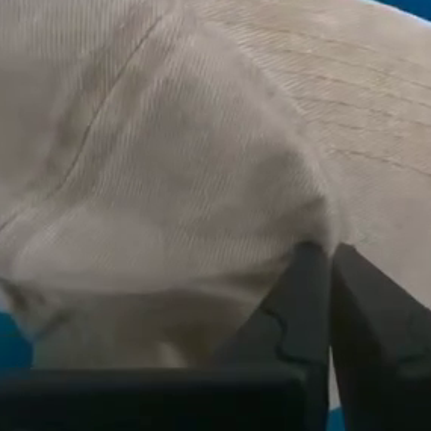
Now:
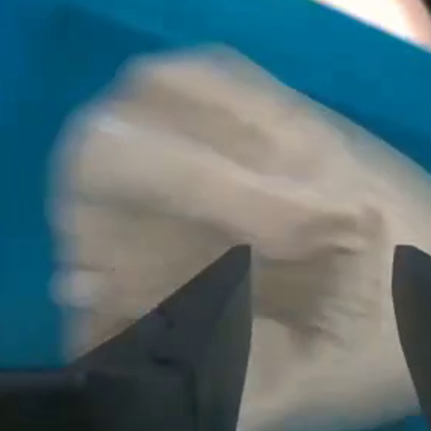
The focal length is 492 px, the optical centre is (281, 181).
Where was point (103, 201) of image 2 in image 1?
out of view
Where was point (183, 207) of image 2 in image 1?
hidden
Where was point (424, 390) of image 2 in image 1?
on the gripper
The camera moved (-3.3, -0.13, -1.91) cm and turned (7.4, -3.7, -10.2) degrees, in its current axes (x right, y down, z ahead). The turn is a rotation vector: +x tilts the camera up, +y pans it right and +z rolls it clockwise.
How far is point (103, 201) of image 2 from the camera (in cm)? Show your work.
Same point in image 1: out of view, so can't triangulate
Estimated depth: about 19.1 cm
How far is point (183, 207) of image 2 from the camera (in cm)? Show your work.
Same point in image 1: hidden, so can't triangulate
Estimated depth: about 19.1 cm
